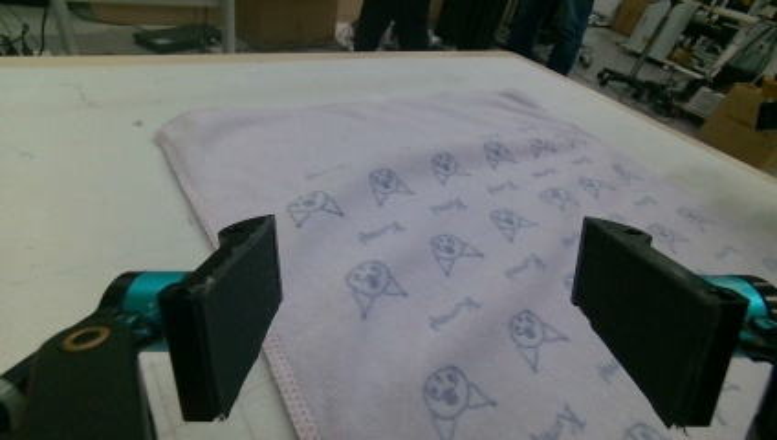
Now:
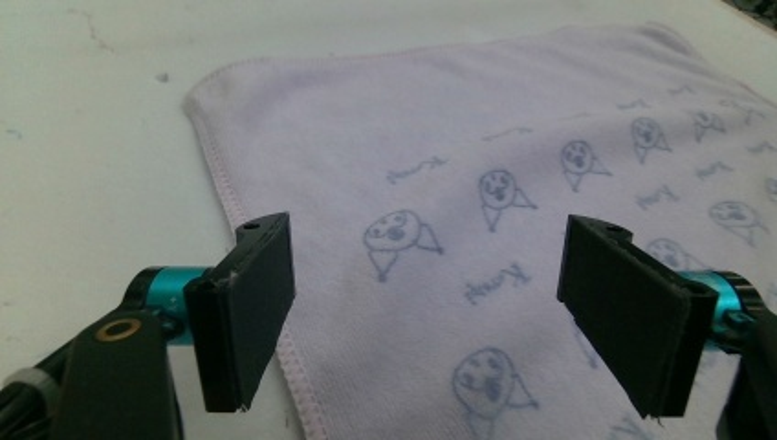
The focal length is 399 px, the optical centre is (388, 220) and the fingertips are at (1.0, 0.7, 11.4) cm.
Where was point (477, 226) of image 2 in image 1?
[369, 202]
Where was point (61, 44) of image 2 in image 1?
[58, 104]
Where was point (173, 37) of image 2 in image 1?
[145, 98]
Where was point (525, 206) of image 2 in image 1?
[405, 192]
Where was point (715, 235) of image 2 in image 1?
[540, 207]
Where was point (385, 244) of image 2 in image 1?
[301, 208]
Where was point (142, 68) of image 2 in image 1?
[121, 118]
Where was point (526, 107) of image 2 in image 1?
[408, 135]
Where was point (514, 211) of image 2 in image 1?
[397, 195]
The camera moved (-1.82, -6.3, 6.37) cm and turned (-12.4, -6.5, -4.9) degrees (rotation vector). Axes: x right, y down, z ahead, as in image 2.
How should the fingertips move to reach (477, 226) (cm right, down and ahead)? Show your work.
Same point in image 1: (369, 202)
Lens distortion: small
Without the rotation = (369, 202) rotated by (12.4, 6.5, 4.9) degrees = (420, 113)
Parallax in y = 113 - 226 = -113 px
Pixels from centre = 113 - 220 = -107 px
Depth = (focal length * move down - pixels from centre * move ahead) / parallax = (399 * (-6.3) - (-107) * 6.37) / (-113) = (-2513.7 - (-681.59)) / (-113) = -1832.11 / (-113) = 16.2 cm
Right of the camera = (x - centre x) * depth / focal length = (477 - 388) * 16.2 / 399 = 3.6 cm
Down from the camera = (y - centre y) * depth / focal length = (226 - 220) * 16.2 / 399 = 0.2 cm
From the fingertips = (right, down, depth) - fingertips = (3.6, 0.2, 16.2) - (1.0, 0.7, 11.4) = (2.6, -0.5, 4.8) cm
Would closing now pinch that exact spot? no
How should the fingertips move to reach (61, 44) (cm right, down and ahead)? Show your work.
Same point in image 1: (58, 104)
Lens distortion: small
Without the rotation = (58, 104) rotated by (12.4, 6.5, 4.9) degrees = (116, -10)
Parallax in x = 116 - 61 = 55 px
Pixels from centre = 116 - 388 = -272 px
Depth = (focal length * move right - pixels from centre * move ahead) / parallax = (399 * (-1.82) - (-272) * 6.37) / 55 = (-726.18 - (-1732.64)) / 55 = 1006.46 / 55 = 18.3 cm
Right of the camera: about -15.2 cm
Down from the camera: about -8.1 cm
From the fingertips = (right, down, depth) - fingertips = (-15.2, -8.1, 18.3) - (1.0, 0.7, 11.4) = (-16.2, -8.8, 6.9) cm
Would closing now pinch that exact spot? no
